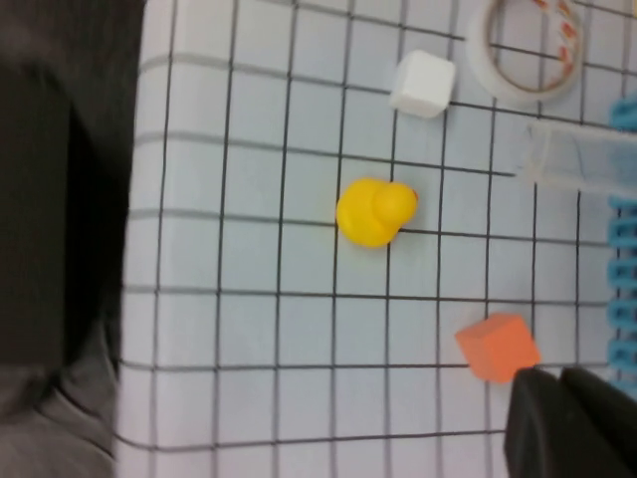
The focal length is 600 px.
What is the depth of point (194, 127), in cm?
45.3
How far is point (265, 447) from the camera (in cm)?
45.8
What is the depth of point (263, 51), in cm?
47.1
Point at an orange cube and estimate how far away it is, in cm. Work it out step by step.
Pixel: (498, 346)
Edge pixels: (469, 364), (530, 333)
Size in the image = sqrt((530 - 469)^2 + (364 - 333)^2) = 68 px
Actual size: about 5.6 cm
Distance = focal length * actual size / size in the image = 600 * 5.6 / 68 = 49.4 cm
